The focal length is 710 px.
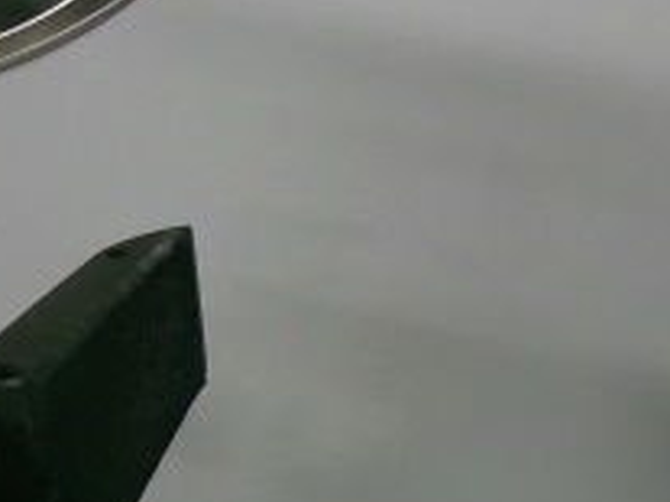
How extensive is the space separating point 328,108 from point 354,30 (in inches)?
0.91

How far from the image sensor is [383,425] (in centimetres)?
11.9

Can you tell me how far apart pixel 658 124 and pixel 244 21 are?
98 millimetres

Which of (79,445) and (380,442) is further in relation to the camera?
(380,442)

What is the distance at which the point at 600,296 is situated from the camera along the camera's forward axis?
0.12 metres

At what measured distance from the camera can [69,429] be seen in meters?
0.07

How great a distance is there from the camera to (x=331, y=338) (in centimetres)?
12.8

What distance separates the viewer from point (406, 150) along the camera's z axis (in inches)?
5.70

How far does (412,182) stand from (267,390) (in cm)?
4.9

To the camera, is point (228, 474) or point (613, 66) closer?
point (228, 474)

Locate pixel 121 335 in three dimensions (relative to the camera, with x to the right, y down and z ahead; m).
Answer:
(-0.021, 0.008, 0.076)

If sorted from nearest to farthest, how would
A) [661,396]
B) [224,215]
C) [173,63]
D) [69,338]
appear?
[69,338]
[661,396]
[224,215]
[173,63]

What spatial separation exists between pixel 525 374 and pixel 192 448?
0.188ft

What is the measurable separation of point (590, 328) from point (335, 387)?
0.151ft

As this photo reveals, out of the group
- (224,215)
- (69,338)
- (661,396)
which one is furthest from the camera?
(224,215)

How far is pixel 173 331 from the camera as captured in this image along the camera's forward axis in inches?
3.43

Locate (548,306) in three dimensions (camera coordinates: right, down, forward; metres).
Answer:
(0.039, 0.010, 0.124)

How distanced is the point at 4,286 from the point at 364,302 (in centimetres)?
7.0

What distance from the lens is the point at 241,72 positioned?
162 millimetres

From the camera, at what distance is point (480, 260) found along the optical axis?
130 mm

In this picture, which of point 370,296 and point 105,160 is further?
point 105,160

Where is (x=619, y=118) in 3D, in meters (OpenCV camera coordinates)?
(0.060, -0.028, 0.140)

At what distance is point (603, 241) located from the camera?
0.13 meters
